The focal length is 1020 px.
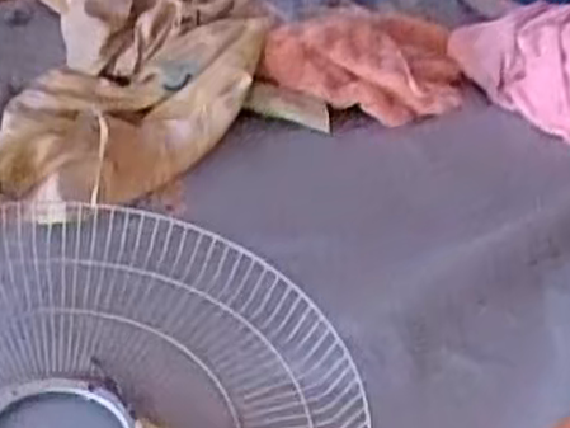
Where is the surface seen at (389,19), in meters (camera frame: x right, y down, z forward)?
(0.122, -0.232, 1.250)

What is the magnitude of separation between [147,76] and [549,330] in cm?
47.7

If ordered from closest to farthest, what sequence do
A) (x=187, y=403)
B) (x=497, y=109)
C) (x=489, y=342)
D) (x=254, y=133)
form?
(x=187, y=403) < (x=489, y=342) < (x=254, y=133) < (x=497, y=109)

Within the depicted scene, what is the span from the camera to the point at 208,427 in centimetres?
74.6

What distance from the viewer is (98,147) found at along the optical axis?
979mm

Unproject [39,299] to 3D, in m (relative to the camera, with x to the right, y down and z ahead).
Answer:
(-0.199, 0.069, 0.809)

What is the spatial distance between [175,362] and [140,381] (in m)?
0.033

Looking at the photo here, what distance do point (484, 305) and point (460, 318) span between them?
0.029 meters

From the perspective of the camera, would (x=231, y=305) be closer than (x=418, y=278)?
Yes

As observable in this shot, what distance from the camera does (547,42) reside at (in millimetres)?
1155

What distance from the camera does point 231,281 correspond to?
32.56 inches

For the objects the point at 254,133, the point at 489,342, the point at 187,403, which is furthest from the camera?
the point at 254,133

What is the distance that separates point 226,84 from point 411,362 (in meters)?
0.351

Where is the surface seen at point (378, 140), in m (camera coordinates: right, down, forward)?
(0.096, -0.077, 1.092)

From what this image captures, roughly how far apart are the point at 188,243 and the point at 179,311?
0.056m

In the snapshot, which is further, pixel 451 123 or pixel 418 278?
pixel 451 123

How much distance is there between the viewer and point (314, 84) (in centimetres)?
107.3

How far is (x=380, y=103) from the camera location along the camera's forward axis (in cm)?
110.1

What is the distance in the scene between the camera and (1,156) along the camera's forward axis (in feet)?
3.106

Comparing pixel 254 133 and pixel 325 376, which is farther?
pixel 254 133

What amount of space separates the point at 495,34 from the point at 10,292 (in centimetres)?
64.9

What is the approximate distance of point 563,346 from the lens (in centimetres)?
87.3

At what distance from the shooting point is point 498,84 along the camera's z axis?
1.155 m
